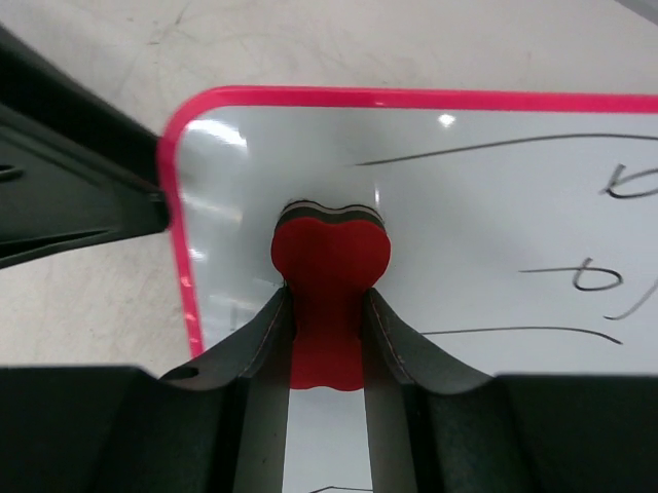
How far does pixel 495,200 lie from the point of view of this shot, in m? about 0.143 m
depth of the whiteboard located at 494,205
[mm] about 144 mm
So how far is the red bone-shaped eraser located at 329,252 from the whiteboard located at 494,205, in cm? about 6.3 cm
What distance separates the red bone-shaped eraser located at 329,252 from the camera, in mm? about 130 mm
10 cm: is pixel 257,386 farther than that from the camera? no
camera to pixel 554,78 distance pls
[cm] about 33.9 cm
